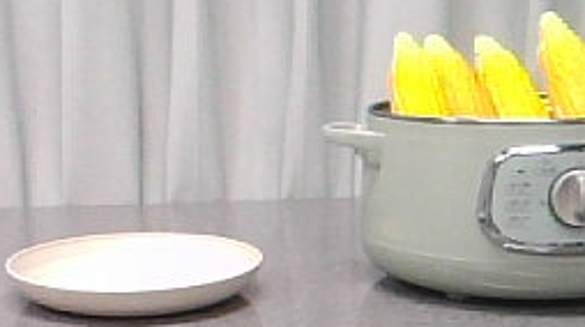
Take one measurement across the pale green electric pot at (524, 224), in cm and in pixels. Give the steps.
Physical span ≈ 12.3 cm
Endpoints: (522, 120), (526, 297)
Span in the image = √((526 - 522)² + (297 - 120)²) = 177 px
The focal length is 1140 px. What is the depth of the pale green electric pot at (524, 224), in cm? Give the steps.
Distance from the camera = focal length × physical span / span in the image = 1140 × 12.3 / 177 = 79.2 cm
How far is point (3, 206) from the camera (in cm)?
129.6
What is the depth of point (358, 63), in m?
1.292
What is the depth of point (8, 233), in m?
1.153
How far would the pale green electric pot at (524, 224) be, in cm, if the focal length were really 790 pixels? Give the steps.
Distance from the camera = focal length × physical span / span in the image = 790 × 12.3 / 177 = 54.9 cm
